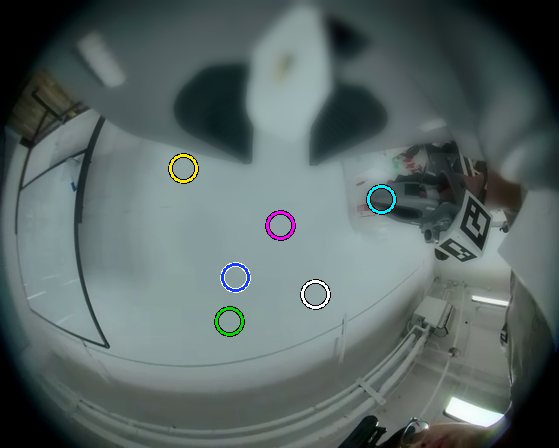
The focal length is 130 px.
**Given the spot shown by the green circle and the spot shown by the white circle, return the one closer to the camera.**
spot shown by the green circle

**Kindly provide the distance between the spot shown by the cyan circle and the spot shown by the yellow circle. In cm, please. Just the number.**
84.3

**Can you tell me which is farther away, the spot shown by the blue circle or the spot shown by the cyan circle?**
spot shown by the blue circle

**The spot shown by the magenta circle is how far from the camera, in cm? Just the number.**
79.5

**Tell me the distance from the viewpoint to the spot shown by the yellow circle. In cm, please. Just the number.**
58.9

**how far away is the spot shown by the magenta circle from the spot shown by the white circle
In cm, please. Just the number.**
57.0

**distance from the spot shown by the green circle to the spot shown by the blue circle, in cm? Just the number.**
28.9

